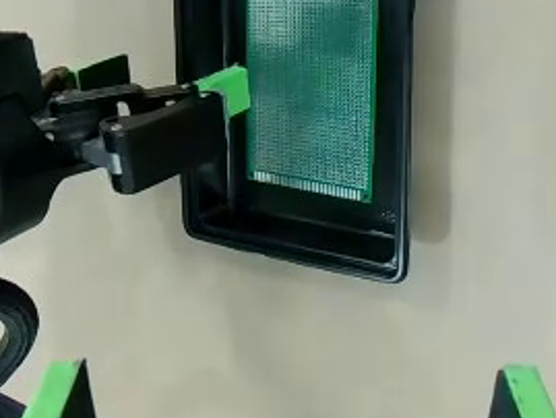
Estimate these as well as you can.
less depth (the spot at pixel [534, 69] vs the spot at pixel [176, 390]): the spot at pixel [534, 69]
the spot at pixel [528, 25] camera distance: 311 mm
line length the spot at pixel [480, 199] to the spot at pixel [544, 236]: 36 mm
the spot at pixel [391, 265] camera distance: 350 mm
